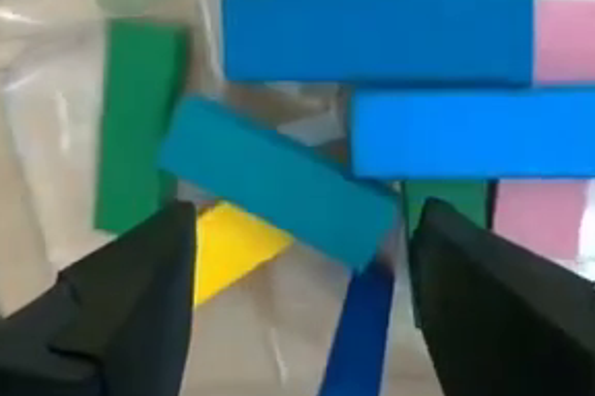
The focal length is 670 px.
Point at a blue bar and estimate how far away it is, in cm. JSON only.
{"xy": [548, 133], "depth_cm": 17.8}
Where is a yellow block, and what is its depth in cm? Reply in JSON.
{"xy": [240, 240], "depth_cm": 22.2}
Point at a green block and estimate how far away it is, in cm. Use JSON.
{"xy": [145, 44], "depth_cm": 22.3}
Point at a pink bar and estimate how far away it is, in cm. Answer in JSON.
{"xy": [540, 205], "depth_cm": 19.5}
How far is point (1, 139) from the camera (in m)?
0.266
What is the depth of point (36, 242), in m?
0.273
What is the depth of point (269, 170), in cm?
20.8
